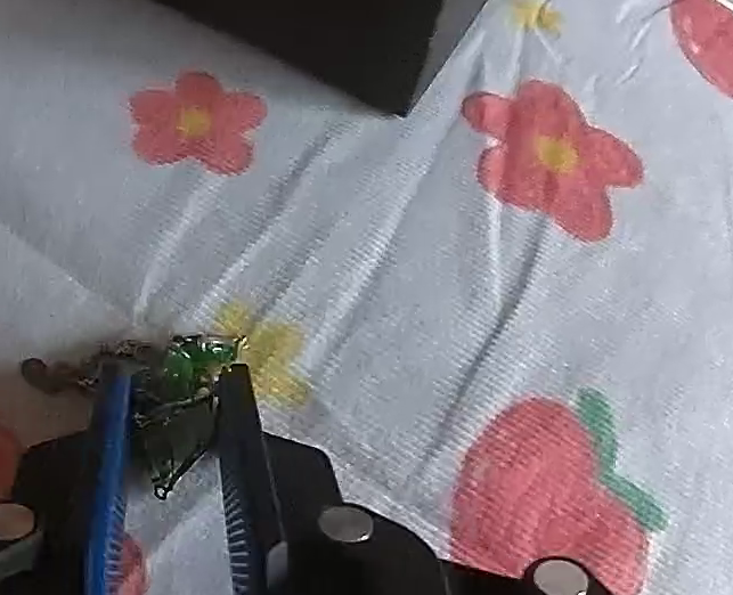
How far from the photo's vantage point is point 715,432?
0.156 metres

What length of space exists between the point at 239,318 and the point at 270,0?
0.086m

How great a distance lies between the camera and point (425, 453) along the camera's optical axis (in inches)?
5.38

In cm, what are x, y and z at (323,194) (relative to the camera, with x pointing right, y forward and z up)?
(-1.0, 16.4, 2.4)

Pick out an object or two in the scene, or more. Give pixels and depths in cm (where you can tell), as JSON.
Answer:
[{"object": "dark chain", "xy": [63, 376]}, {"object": "flowered sheet", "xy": [407, 267], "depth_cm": 15.9}]

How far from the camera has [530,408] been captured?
0.483ft

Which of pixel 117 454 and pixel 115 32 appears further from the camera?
pixel 115 32

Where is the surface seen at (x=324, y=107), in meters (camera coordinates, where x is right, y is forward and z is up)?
(-0.010, 0.179, 0.049)

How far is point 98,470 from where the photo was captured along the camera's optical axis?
8.8 centimetres

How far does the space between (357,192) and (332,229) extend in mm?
14

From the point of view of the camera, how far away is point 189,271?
5.70 inches

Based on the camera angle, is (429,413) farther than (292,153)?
No

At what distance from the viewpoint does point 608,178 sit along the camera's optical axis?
191mm

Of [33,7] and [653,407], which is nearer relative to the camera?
[653,407]

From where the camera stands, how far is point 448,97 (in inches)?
7.57

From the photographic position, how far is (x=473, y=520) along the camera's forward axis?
0.132 metres

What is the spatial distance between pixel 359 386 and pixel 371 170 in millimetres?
58
